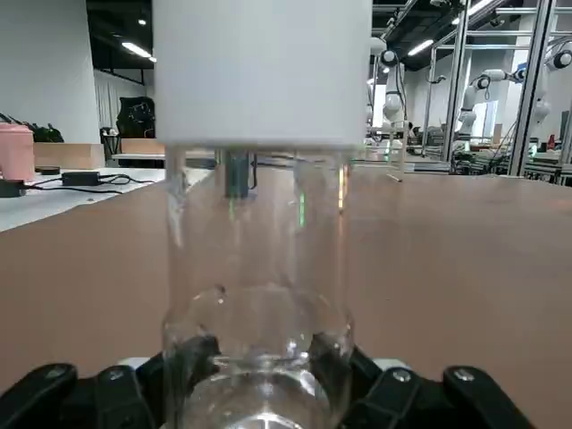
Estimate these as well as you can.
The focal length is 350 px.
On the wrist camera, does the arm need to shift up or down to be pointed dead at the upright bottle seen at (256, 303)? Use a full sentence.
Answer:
In the wrist camera frame, the gripper points at the upright bottle seen at (256, 303) by going up.
